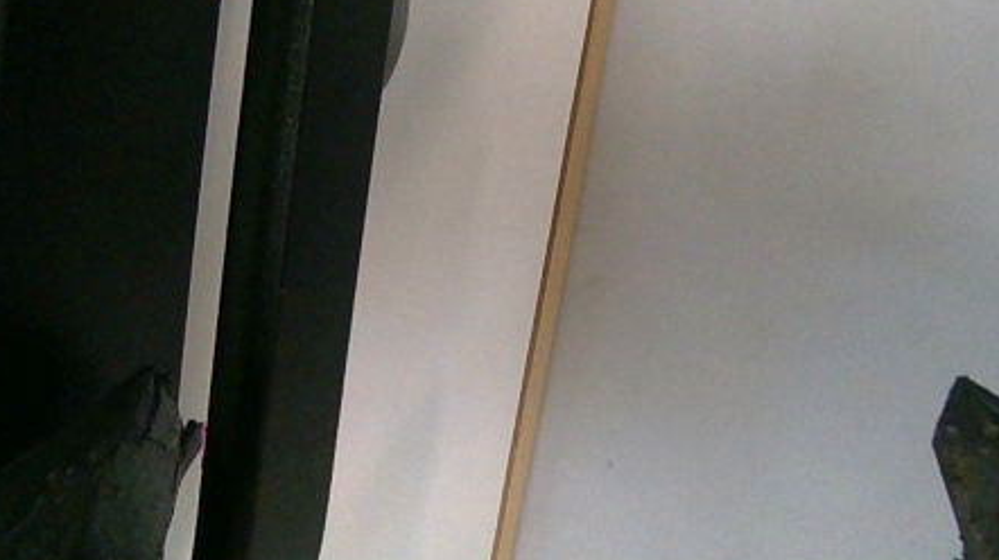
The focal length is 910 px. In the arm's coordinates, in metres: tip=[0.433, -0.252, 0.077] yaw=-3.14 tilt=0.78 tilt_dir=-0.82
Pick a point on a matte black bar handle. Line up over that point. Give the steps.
Matte black bar handle: at (313, 152)
Where the gripper would land: (811, 360)
Gap right in the image ≈ -0.004 m
Gap up in the image ≈ 0.029 m
Image right, in the arm's axes = (cos(yaw), sin(yaw)) = (cos(-3.14), sin(-3.14)) = (-1.000, -0.002)
Image up, in the arm's axes = (-sin(yaw), cos(yaw)) = (0.002, -1.000)
Move = gap right × image right + gap up × image up = -0.004 × (-1.000, -0.002) + 0.029 × (0.002, -1.000) = (0.004, -0.029) m
Goal = tip + move = (0.433, -0.252) + (0.004, -0.029) = (0.437, -0.281) m
Distance to move = √(0.004² + (-0.029)²) = 0.029 m
Lined up to begin with (within 0.02 m)? 0.029 ≥ 0.02, so no
